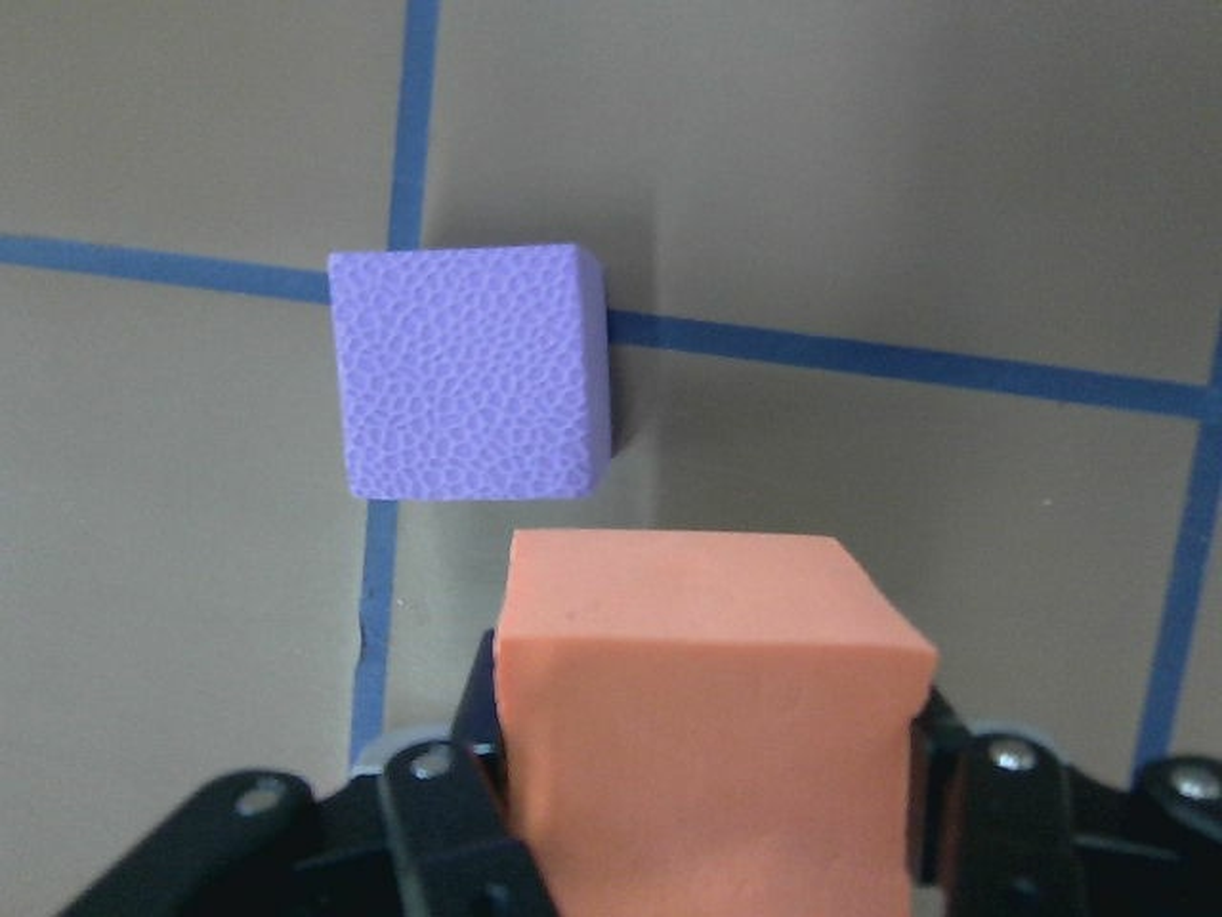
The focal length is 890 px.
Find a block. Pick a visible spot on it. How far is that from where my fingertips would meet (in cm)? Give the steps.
Where the fingertips would meet: pixel (691, 672), depth ≈ 15.9 cm
Block: pixel (711, 692), depth ≈ 12.2 cm
Ahead = object depth − fingertip depth = 12.2 − 15.9 = -3.7 cm
Right of the fingertips ≈ 0.0 cm
Down from the fingertips ≈ -0.6 cm
Straight-line distance = √(ahead² + right² + down²) = √((-3.7)² + 0.0² + (-0.6)²) = 3.7 cm
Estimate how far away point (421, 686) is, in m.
0.281
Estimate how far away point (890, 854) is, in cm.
12.5
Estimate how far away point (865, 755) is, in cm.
12.3
